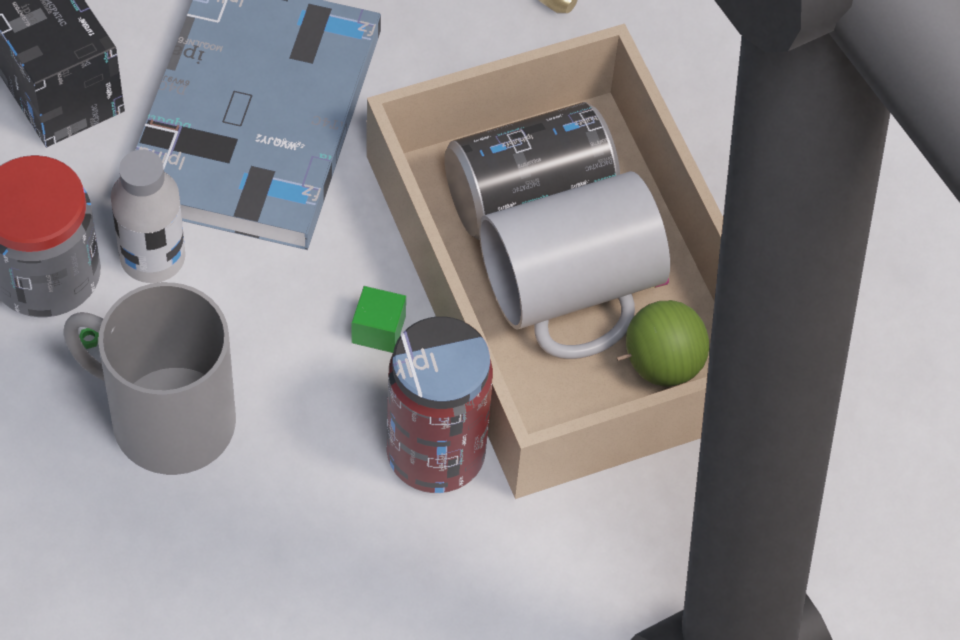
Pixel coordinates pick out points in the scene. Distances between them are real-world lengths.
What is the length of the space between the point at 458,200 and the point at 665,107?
6.41 inches

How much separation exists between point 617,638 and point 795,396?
1.483ft

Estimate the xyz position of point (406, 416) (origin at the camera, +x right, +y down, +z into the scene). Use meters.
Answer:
(-0.048, 0.063, 1.685)

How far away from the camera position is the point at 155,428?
1.712 m

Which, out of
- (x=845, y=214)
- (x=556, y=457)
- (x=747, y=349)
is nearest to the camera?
(x=845, y=214)

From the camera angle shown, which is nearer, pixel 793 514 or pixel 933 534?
pixel 793 514

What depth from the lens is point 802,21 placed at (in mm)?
1041

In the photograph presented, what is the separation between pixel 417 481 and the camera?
5.755ft

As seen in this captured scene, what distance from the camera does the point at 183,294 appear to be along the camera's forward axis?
67.70 inches

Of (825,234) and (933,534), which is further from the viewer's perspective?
(933,534)

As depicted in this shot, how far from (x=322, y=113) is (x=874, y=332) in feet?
1.417

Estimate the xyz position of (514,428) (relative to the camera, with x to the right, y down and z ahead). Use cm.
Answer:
(2.3, 7.2, 171.3)

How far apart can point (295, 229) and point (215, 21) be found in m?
0.195

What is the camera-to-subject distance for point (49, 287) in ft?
5.869

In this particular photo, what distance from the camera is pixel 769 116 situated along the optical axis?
1.146 m

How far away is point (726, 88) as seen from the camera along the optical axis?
6.410ft

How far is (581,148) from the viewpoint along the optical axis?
1.831 meters
